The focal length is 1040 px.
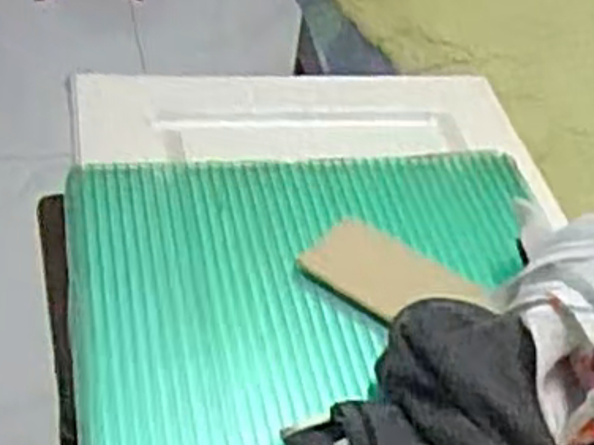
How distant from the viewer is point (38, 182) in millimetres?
1782

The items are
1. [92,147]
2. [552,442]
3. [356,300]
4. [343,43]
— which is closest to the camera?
[552,442]

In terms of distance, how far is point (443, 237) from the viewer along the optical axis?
0.845 meters

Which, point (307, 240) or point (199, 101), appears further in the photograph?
point (199, 101)

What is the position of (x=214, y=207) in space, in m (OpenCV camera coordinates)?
(-0.065, -0.012, 0.820)

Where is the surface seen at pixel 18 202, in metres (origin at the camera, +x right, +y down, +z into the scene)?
(-0.495, -0.035, 1.836)

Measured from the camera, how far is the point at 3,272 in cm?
193.8

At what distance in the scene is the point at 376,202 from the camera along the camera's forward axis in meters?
0.855

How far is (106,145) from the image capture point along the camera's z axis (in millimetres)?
928

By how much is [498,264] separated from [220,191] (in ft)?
0.748

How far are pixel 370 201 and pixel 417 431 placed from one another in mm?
246

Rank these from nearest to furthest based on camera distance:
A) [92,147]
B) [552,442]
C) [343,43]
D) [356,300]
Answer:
1. [552,442]
2. [356,300]
3. [92,147]
4. [343,43]

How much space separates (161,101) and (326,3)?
0.350 m

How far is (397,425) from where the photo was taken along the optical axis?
0.667 m

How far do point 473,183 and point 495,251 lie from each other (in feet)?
0.232

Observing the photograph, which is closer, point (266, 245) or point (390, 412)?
point (390, 412)

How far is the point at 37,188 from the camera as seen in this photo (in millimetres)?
1780

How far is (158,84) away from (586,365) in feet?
1.589

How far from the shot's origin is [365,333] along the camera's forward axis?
2.502 feet

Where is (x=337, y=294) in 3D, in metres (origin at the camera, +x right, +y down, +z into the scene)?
(0.030, 0.054, 0.780)

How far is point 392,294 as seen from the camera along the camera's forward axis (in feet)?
2.524

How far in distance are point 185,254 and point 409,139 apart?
0.882 ft
